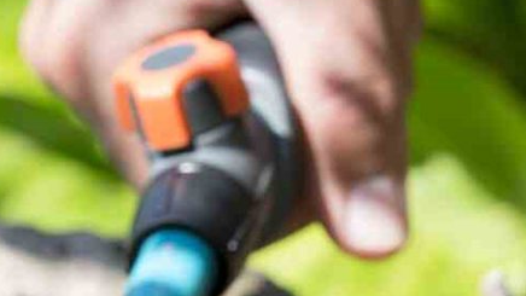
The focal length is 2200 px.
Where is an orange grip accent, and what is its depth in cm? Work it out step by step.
Position in the image: (169, 82)
Edges: (118, 117), (234, 54)
Size in the image = sqrt((234 - 118)^2 + (117 - 54)^2) = 132 px
Actual size ≈ 3.3 cm
Depth = focal length * actual size / size in the image = 2200 * 3.3 / 132 = 55.0 cm
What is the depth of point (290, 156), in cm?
56.9
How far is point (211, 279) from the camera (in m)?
0.551
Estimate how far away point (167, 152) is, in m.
0.565
